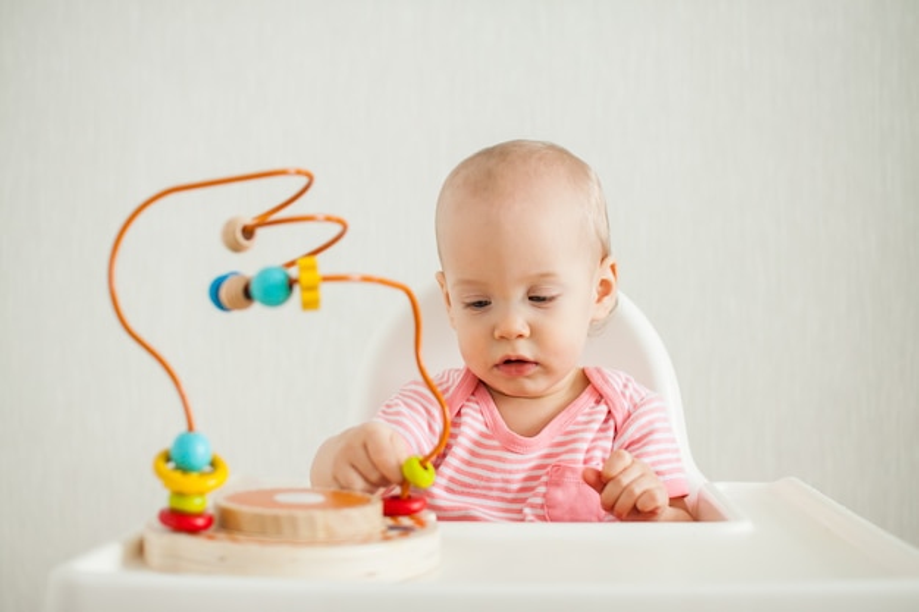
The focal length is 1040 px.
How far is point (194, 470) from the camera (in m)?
0.573
